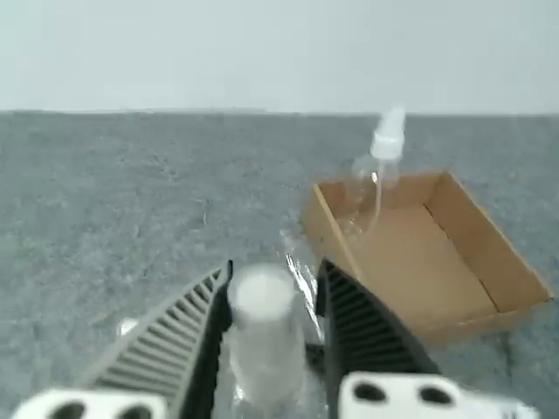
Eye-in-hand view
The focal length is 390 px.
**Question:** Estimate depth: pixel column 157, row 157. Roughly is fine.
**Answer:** It's roughly 50 cm from the lens.

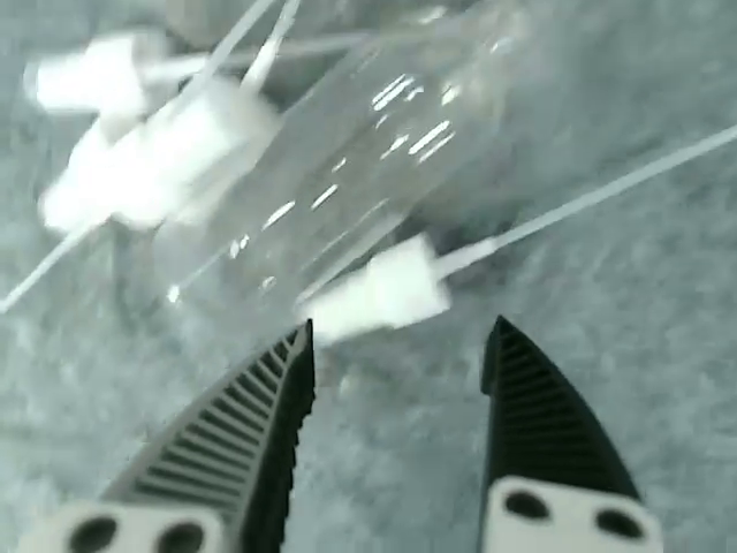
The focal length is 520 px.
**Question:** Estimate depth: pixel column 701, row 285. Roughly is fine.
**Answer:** It's roughly 14 cm from the lens.

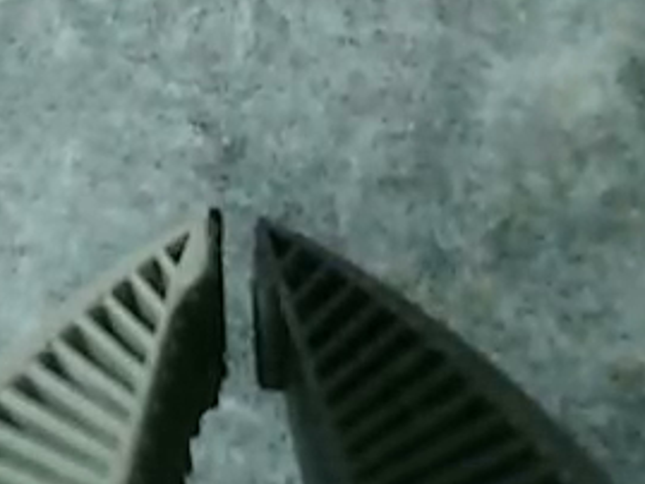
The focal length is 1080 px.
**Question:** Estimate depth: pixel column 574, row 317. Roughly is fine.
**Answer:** It's roughly 14 cm from the lens.

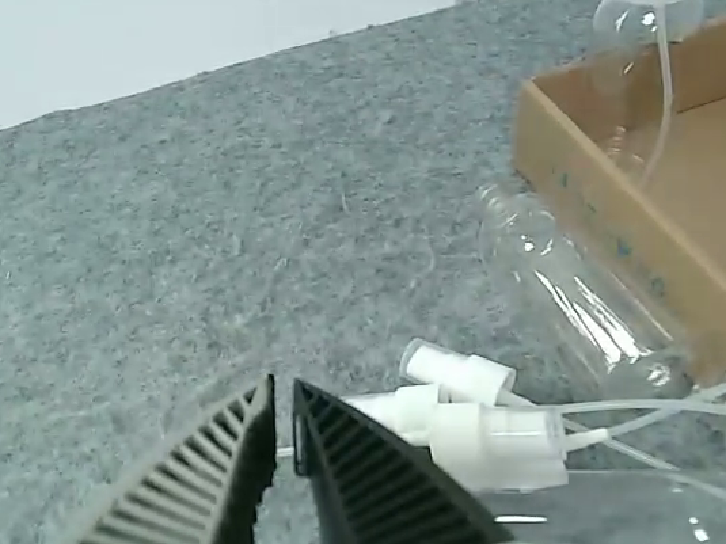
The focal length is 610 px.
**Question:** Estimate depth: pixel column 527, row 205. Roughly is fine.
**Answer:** It's roughly 35 cm from the lens.

